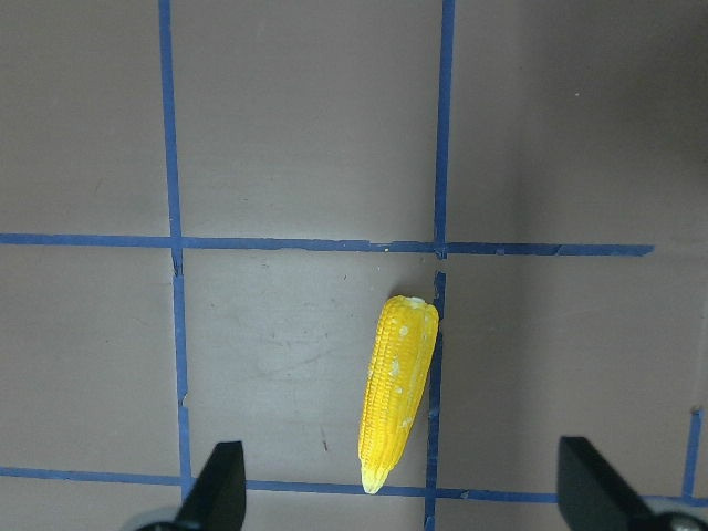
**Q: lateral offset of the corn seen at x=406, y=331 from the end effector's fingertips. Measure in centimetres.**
For the corn: 2.9 cm to the right.

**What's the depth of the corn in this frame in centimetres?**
Its depth is about 42.7 cm.

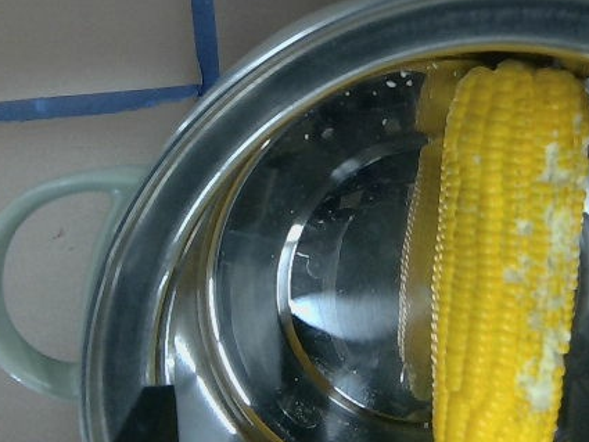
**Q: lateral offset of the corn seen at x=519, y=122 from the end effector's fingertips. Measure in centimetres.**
For the corn seen at x=519, y=122: 5.1 cm to the right.

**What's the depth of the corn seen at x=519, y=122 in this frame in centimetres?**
Its depth is about 20.3 cm.

